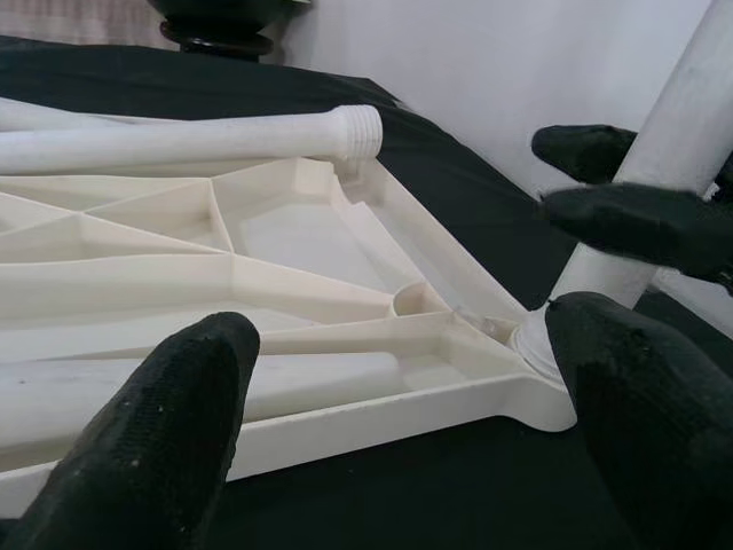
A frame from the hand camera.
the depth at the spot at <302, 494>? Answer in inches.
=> 7.7 inches from the camera.
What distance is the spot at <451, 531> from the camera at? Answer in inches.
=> Close to 7.7 inches.
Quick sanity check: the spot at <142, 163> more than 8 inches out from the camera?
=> Yes.
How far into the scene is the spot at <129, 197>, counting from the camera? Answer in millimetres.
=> The depth is 338 millimetres.
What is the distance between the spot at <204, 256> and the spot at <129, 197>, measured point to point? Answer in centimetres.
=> It comes to 11.9 centimetres.
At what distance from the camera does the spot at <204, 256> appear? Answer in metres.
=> 0.263 metres or so.
